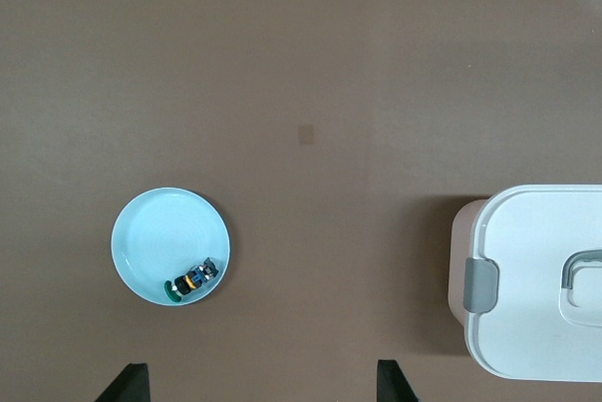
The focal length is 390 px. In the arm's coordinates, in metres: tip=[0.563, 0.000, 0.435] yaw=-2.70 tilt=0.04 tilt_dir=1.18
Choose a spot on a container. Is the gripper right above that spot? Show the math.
Container: pixel (527, 273)
Where the gripper would land: (292, 230)
Error right in the picture ≈ 0.281 m
Error up in the picture ≈ -0.035 m
Picture right, in the arm's axes = (cos(yaw), sin(yaw)) = (cos(-2.70), sin(-2.70)) = (-0.904, -0.427)
Picture up, in the arm's axes = (-sin(yaw), cos(yaw)) = (0.427, -0.904)
Move = error right · picture right + error up · picture up = 0.281 · (-0.904, -0.427) + (-0.035) · (0.427, -0.904) = (-0.269, -0.088) m
Target = tip + move = (0.563, 0.000) + (-0.269, -0.088) = (0.294, -0.088) m
Length of the move = √((-0.269)² + (-0.088)²) = 0.283 m
Lined up (within 0.02 m)? 0.283 ≥ 0.02, so no
